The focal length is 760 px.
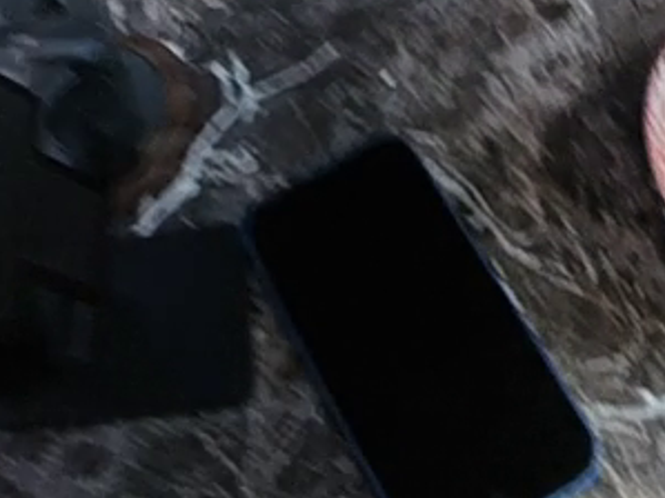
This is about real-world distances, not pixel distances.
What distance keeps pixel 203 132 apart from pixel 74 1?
3.26 inches

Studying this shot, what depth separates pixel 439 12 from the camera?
1.029 ft

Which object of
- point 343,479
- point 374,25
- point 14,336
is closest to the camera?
point 14,336

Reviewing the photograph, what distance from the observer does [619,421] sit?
0.796 ft

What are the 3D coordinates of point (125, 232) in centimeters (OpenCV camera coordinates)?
(-8.3, -0.7, 30.0)

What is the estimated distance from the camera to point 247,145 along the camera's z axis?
305mm

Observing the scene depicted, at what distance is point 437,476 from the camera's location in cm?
24.0

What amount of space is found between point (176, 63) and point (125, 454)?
0.165 metres

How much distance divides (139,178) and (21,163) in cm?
12.1

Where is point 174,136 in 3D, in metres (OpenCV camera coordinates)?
(-0.065, -0.046, 0.308)

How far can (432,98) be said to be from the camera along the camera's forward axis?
29.9 cm

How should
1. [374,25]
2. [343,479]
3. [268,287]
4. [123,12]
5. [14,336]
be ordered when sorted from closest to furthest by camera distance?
1. [14,336]
2. [343,479]
3. [268,287]
4. [374,25]
5. [123,12]

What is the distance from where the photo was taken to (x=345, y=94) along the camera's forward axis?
0.306m

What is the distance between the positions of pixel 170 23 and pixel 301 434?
194 millimetres

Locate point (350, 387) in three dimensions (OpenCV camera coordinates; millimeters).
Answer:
(6, 47, 255)

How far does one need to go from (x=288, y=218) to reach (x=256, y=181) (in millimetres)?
28

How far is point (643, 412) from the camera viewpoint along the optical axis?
242 mm

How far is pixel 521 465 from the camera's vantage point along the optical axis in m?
0.237

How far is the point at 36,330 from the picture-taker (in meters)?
0.178

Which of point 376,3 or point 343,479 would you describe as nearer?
point 343,479

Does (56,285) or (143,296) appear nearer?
(56,285)

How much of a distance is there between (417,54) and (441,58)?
1.0 cm

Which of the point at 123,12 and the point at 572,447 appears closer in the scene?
the point at 572,447
